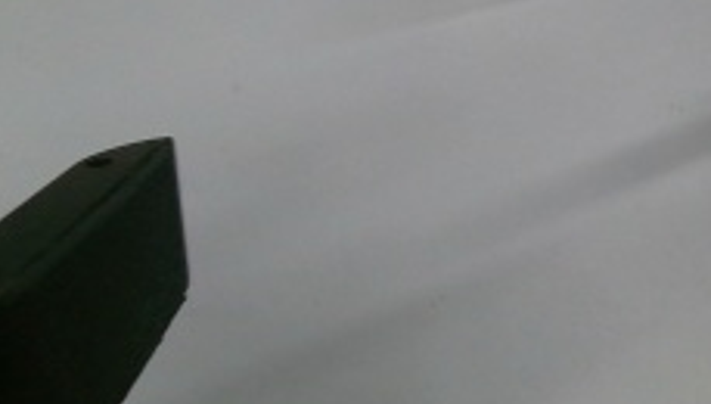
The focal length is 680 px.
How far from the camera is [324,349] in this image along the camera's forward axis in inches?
6.49

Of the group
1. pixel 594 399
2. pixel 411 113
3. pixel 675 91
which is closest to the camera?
pixel 594 399

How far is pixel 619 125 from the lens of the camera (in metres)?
0.207

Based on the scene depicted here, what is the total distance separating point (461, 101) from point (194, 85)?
76 mm

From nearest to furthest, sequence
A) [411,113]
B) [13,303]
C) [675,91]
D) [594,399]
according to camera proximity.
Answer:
[13,303] → [594,399] → [411,113] → [675,91]

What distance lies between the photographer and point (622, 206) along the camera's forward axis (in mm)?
195

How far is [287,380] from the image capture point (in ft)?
0.527

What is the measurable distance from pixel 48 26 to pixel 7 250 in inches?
5.18

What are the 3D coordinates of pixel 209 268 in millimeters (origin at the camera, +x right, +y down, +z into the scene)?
(-34, 16, 168)

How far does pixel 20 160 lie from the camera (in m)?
0.171

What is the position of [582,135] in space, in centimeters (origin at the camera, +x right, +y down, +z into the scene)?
(7.1, -2.1, 20.3)

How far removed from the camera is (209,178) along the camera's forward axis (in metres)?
0.177

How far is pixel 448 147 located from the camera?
0.193 m

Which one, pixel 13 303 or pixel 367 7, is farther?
pixel 367 7

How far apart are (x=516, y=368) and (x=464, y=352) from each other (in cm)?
1.4

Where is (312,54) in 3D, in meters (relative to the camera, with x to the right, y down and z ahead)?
(-0.012, -0.043, 0.198)

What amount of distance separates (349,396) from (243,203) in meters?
0.054

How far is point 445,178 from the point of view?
0.620ft

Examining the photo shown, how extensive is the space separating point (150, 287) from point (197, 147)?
0.089m

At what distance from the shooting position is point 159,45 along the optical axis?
0.191m

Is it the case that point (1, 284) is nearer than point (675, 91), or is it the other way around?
point (1, 284)

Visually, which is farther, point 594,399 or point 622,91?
point 622,91
